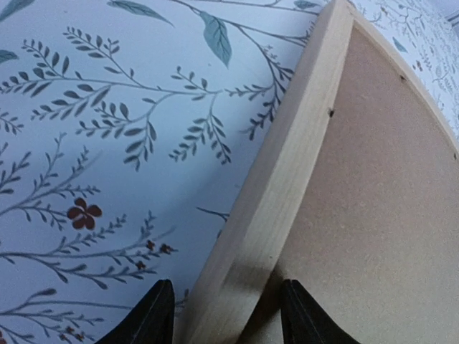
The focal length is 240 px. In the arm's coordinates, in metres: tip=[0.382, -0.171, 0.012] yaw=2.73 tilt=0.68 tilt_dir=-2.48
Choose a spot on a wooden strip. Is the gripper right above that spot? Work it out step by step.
Wooden strip: pixel (241, 261)
Where the gripper would land: (228, 292)
Error right in the picture ≈ 0.002 m
Error up in the picture ≈ 0.015 m
Picture right, in the arm's axes = (cos(yaw), sin(yaw)) = (cos(2.73), sin(2.73)) = (-0.916, 0.400)
Picture up, in the arm's axes = (-sin(yaw), cos(yaw)) = (-0.400, -0.916)
Move = error right · picture right + error up · picture up = 0.002 · (-0.916, 0.400) + 0.015 · (-0.400, -0.916) = (-0.008, -0.013) m
Target = tip + move = (0.382, -0.171) + (-0.008, -0.013) = (0.374, -0.184) m
Distance to move = √((-0.008)² + (-0.013)²) = 0.015 m
Lined up (within 0.02 m)? 0.015 < 0.02, so yes
